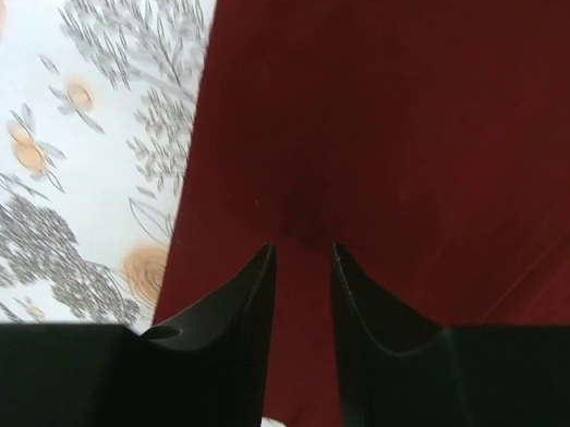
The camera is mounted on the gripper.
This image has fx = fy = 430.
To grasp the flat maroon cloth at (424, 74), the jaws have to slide right.
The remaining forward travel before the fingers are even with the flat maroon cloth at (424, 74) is 2 cm.
